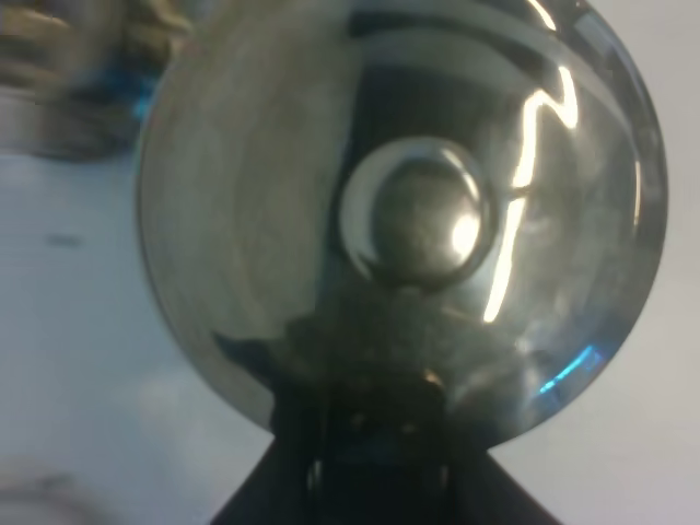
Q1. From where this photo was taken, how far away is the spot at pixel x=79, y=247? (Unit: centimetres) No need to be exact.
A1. 30

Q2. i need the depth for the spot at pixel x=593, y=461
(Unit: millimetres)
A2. 283

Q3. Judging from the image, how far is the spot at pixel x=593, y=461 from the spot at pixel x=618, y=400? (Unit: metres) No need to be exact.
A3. 0.03

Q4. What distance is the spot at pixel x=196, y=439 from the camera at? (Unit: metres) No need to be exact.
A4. 0.30

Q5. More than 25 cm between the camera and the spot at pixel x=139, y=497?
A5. Yes

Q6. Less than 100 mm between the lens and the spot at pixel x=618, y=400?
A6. No

